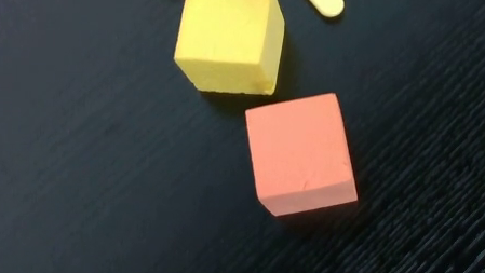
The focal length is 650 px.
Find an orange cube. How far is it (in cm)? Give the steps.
Position in the image: (298, 142)
Endpoints: (253, 164), (347, 146)
Apparent span = √((347 - 253)² + (164 - 146)²) = 96 px
Physical span ≈ 3.5 cm
Distance = focal length × physical span / apparent span = 650 × 3.5 / 96 = 23.7 cm
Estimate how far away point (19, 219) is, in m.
0.28
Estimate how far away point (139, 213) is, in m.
0.27
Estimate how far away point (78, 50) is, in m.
0.30
